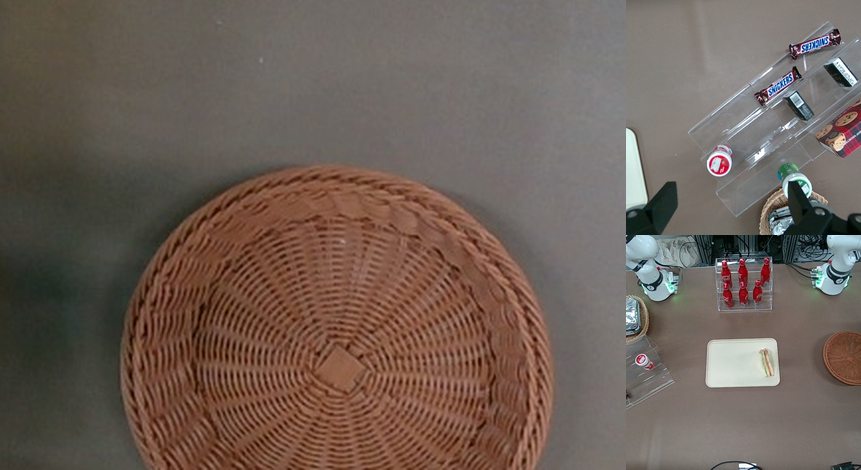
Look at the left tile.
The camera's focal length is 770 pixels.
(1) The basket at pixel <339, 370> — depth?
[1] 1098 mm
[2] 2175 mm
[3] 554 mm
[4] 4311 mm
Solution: 3
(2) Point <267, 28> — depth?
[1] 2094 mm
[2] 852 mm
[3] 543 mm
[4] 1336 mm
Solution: 3
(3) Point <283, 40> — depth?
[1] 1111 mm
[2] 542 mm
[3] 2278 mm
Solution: 2
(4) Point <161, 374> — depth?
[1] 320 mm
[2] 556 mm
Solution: 2
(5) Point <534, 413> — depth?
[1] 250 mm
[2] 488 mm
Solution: 2
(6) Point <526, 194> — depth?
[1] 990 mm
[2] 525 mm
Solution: 2
